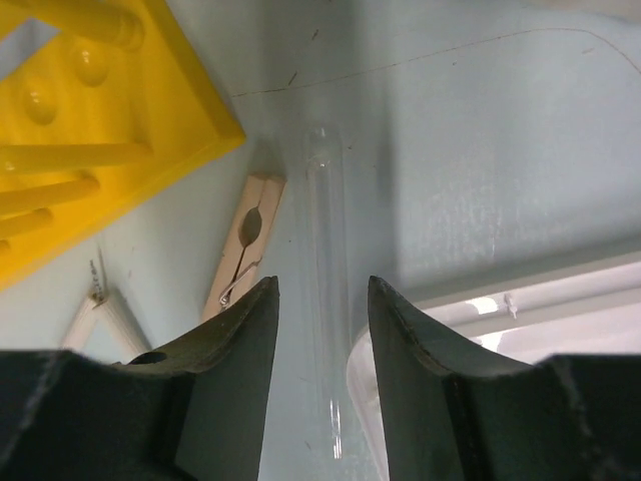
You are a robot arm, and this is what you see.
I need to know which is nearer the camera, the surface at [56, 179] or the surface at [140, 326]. The surface at [56, 179].
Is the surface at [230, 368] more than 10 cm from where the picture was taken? Nope.
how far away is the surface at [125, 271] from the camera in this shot About 20.3 cm.
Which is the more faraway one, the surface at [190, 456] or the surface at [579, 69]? The surface at [579, 69].
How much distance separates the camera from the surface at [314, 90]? About 16.7 cm.
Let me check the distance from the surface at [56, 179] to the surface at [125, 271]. About 5.4 cm.
